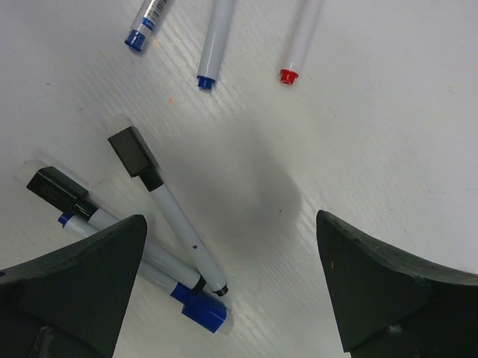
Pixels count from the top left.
- In the real world, how wide is the black cap seen at (128, 145)? Use a full sentence.
- Side to side, the width of the black cap seen at (128, 145) is about 14 millimetres.
- how wide the blue cap seen at (205, 309) is? Use a full sentence.
- The width across the blue cap seen at (205, 309) works out to 15 millimetres.
- How long is it, the black cap seen at (128, 145)? Use a full sentence.
- The real-world length of the black cap seen at (128, 145) comes to approximately 32 millimetres.
